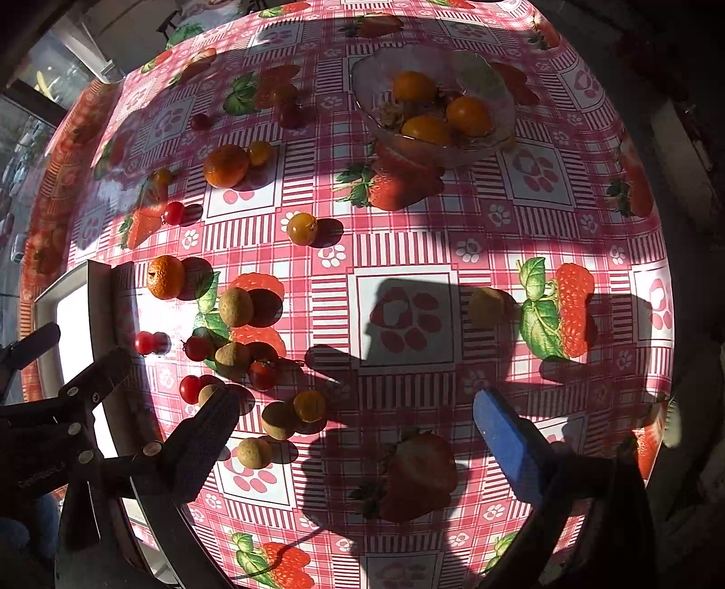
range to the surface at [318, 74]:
0.205 m
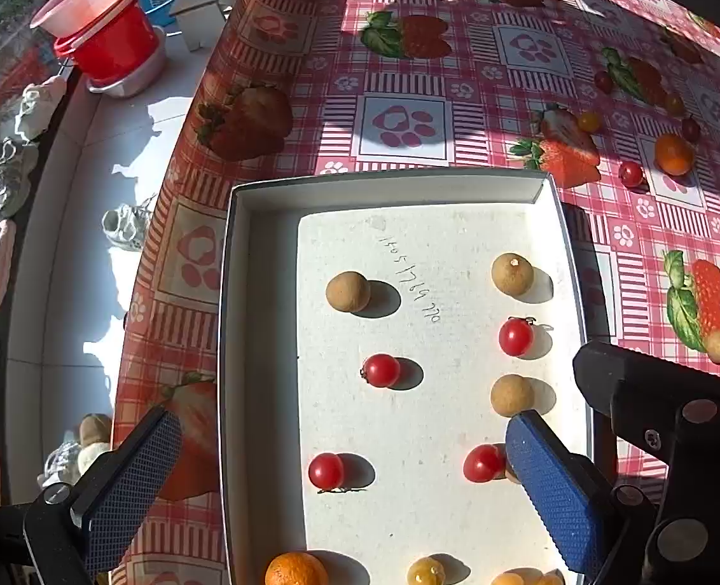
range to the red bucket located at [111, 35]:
0.819 m
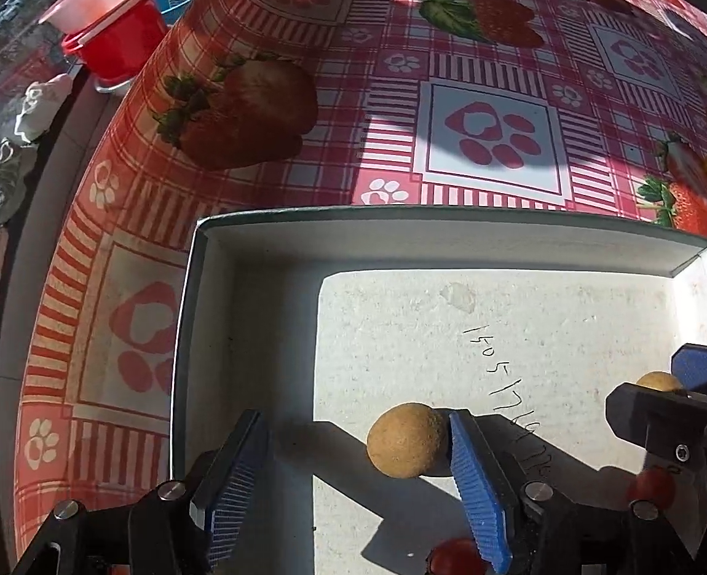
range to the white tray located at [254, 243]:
0.130 m
